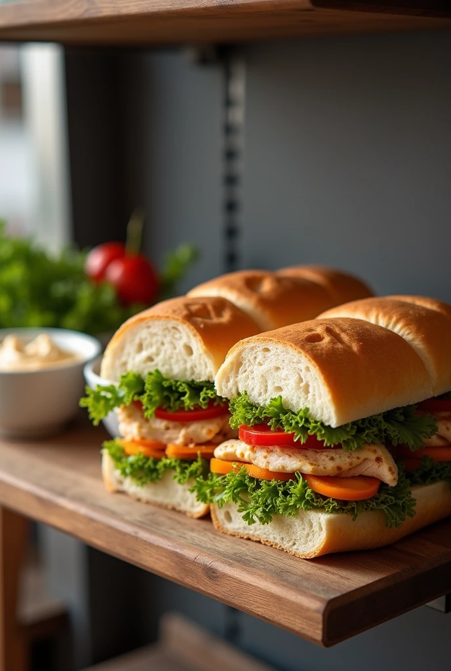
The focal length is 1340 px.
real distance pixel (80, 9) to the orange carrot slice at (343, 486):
35 cm
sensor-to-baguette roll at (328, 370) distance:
74 cm
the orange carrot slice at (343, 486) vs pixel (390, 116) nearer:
The orange carrot slice at (343, 486)
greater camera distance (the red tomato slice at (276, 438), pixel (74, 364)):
Pixel (74, 364)
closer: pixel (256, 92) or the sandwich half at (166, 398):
The sandwich half at (166, 398)
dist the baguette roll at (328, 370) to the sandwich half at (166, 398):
14 cm
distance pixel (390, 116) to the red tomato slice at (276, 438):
33 cm
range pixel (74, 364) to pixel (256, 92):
29 cm
